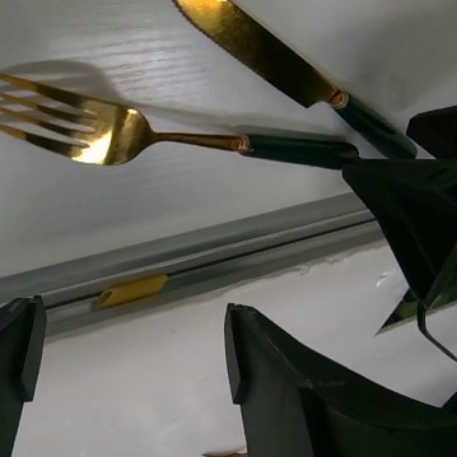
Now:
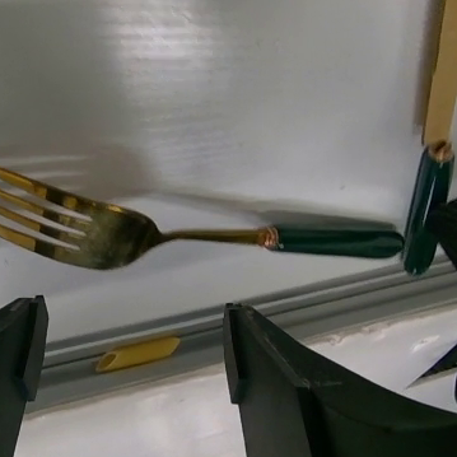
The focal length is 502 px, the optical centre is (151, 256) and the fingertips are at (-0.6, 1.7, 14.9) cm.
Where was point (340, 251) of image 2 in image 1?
[301, 159]
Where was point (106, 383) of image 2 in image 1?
[104, 317]
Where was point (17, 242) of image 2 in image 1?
[38, 144]
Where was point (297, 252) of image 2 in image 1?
[264, 157]
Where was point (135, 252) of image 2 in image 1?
[134, 148]
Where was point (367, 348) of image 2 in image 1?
[334, 279]
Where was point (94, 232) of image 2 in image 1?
[100, 127]
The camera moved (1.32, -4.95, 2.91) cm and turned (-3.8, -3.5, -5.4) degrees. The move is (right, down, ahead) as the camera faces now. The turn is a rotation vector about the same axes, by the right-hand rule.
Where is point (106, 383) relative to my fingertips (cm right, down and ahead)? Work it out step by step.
Match in image 1: (104, 317)
Lens distortion: small
Without the rotation = (104, 317) rotated by (3.8, 3.5, 5.4) degrees = (131, 280)
Parallax in y = 280 - 383 = -103 px
Pixels from centre = 280 - 256 = 24 px
Depth = (focal length · move down - pixels from centre · move ahead) / parallax = (502 · (-4.95) - 24 · 2.91) / (-103) = (-2484.9 - 69.84) / (-103) = -2554.74 / (-103) = 24.8 cm
Right of the camera = (x - centre x) · depth / focal length = (106 - 151) · 24.8 / 502 = -2.2 cm
Down from the camera = (y - centre y) · depth / focal length = (383 - 256) · 24.8 / 502 = 6.3 cm
From the fingertips = (right, down, depth) - fingertips = (-2.2, 6.3, 24.8) - (-0.6, 1.7, 14.9) = (-1.6, 4.6, 9.9) cm
Between the fingers? no
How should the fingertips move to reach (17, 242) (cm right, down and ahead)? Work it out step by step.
Match in image 1: (38, 144)
Lens distortion: small
Without the rotation = (38, 144) rotated by (3.8, 3.5, 5.4) degrees = (81, 101)
Parallax in y = 101 - 242 = -141 px
Pixels from centre = 101 - 256 = -155 px
Depth = (focal length · move down - pixels from centre · move ahead) / parallax = (502 · (-4.95) - (-155) · 2.91) / (-141) = (-2484.9 - (-451.05)) / (-141) = -2033.85 / (-141) = 14.4 cm
Right of the camera = (x - centre x) · depth / focal length = (17 - 151) · 14.4 / 502 = -3.8 cm
Down from the camera = (y - centre y) · depth / focal length = (242 - 256) · 14.4 / 502 = -0.4 cm
From the fingertips = (right, down, depth) - fingertips = (-3.8, -0.4, 14.4) - (-0.6, 1.7, 14.9) = (-3.2, -2.1, -0.5) cm
Between the fingers? maybe
